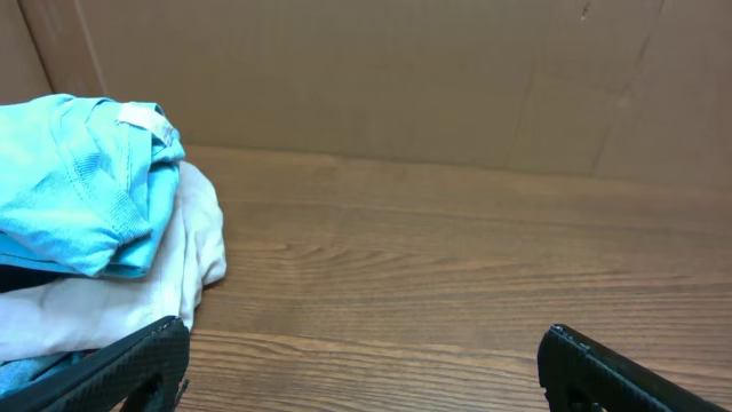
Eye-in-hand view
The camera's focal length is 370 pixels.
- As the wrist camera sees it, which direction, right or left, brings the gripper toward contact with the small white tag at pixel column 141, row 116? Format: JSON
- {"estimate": "left"}
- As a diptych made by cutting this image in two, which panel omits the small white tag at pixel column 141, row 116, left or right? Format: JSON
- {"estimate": "right"}
